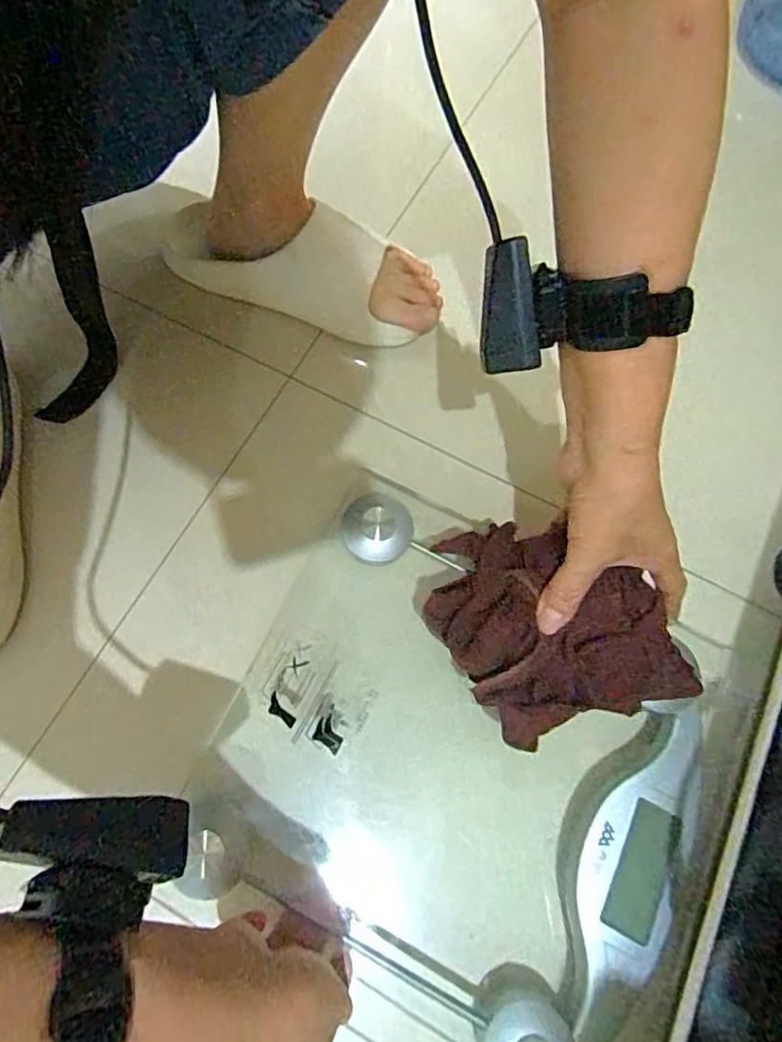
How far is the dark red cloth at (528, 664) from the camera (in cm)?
37.5
